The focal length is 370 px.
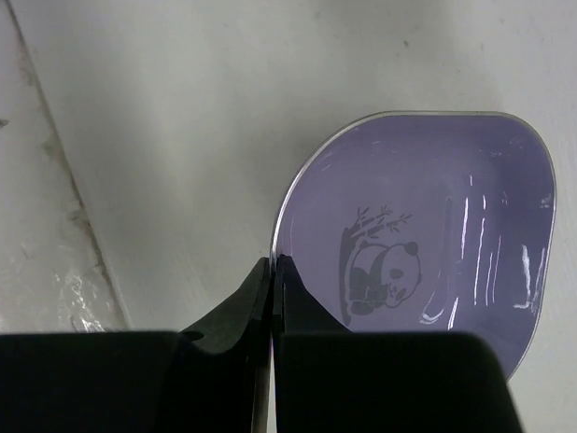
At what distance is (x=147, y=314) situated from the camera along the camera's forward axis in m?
0.228

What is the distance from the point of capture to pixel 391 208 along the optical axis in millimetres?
173

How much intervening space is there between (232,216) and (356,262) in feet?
0.288

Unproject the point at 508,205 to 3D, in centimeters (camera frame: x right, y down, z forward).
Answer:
(10.9, -0.5, 18.1)

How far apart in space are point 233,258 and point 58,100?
0.450ft

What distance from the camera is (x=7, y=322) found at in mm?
220

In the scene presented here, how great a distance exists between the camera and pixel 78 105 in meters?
0.213

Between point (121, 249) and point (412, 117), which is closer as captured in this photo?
point (412, 117)

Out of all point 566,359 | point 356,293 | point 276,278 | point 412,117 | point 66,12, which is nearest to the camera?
point 276,278

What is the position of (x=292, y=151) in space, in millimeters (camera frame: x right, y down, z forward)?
(3, -39, 224)

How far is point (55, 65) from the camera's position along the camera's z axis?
0.210 m

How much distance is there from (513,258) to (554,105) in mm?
120

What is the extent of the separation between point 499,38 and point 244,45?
0.518 ft

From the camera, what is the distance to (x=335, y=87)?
0.730ft

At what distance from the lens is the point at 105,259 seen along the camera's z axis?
0.729 feet

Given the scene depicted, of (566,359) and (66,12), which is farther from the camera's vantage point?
(566,359)

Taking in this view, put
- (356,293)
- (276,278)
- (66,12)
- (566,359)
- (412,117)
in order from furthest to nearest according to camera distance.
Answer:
1. (566,359)
2. (66,12)
3. (356,293)
4. (412,117)
5. (276,278)

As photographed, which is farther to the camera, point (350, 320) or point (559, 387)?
point (559, 387)

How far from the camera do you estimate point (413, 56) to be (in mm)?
224

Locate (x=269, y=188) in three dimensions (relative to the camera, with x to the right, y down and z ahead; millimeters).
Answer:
(-12, -17, 226)

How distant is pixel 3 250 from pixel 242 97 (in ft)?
0.549

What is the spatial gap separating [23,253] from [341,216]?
0.189m

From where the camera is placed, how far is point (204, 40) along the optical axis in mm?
215
